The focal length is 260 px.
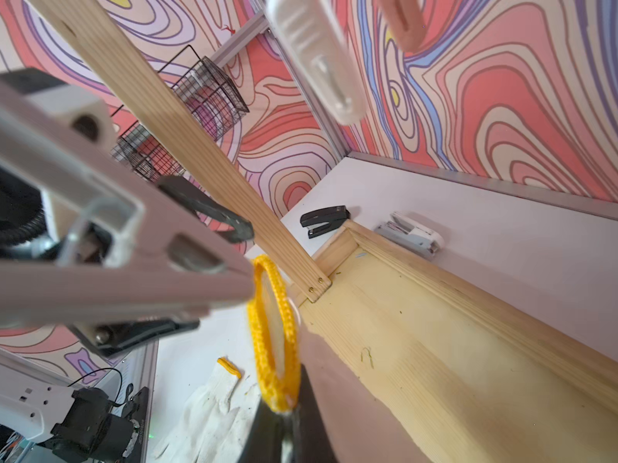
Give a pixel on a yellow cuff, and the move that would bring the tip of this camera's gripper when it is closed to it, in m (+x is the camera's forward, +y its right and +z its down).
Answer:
[277,344], offset (-0.006, -0.005, -0.014)

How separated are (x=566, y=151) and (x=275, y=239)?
1.246 feet

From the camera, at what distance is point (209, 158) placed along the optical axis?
31.5 centimetres

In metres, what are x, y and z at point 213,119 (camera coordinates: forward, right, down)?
(0.627, -0.239, -0.258)

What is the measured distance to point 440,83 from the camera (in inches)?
16.24

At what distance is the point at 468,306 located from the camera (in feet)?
0.973

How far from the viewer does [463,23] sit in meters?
0.334

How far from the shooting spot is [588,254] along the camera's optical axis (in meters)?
0.297

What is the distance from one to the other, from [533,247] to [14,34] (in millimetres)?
908

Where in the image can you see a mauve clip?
[92,272]

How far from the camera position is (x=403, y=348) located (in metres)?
0.327

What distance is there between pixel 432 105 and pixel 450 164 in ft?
0.360

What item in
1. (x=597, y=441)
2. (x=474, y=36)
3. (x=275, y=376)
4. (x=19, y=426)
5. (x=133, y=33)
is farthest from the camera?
(x=133, y=33)

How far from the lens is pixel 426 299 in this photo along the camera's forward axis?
351 mm

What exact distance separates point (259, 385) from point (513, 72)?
0.420 m

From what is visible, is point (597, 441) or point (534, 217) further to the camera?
point (534, 217)

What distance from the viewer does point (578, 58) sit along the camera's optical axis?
0.276 meters

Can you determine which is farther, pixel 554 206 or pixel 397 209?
pixel 397 209

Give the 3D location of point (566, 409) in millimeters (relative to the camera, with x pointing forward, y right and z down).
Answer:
(229, 209, 136)
